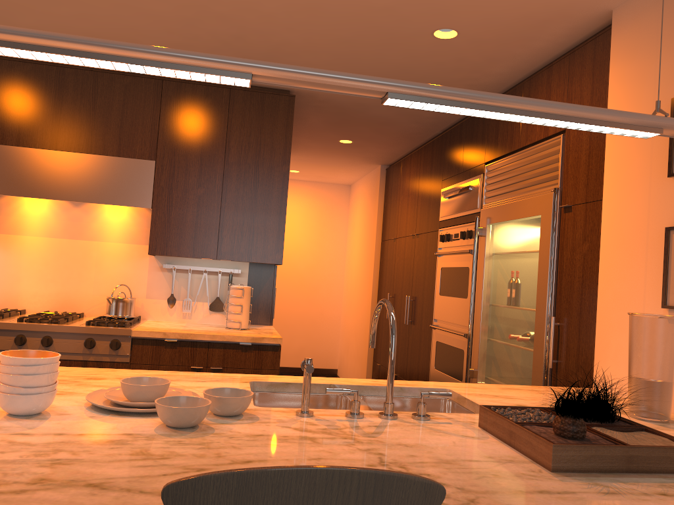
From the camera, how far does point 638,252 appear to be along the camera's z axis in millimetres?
2318

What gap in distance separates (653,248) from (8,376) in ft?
7.20

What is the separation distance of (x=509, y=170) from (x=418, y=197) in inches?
67.1

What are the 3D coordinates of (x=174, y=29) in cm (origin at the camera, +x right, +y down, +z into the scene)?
(-88, -121, 317)

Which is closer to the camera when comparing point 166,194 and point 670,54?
point 670,54

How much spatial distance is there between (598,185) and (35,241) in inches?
139

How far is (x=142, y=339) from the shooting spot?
137 inches

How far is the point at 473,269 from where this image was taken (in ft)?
12.4

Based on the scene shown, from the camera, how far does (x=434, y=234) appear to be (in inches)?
187

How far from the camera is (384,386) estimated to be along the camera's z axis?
86.9 inches

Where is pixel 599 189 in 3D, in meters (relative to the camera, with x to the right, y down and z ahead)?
(1.20, -0.29, 2.66)

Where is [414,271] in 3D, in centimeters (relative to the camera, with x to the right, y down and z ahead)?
(69, 17, 518)

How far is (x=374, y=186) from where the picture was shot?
21.8 feet

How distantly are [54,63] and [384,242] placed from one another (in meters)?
3.59

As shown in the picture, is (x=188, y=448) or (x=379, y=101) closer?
(x=188, y=448)

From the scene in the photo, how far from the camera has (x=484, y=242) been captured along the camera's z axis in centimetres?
377

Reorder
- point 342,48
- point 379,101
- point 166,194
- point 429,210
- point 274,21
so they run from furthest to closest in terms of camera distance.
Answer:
point 429,210, point 379,101, point 166,194, point 342,48, point 274,21

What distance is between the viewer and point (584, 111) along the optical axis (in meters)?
1.73

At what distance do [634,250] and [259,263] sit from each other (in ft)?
8.89

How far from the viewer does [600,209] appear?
2641 mm

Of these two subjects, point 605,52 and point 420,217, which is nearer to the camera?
point 605,52

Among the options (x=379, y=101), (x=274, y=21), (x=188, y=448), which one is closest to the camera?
(x=188, y=448)

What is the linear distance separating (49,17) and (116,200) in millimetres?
1144
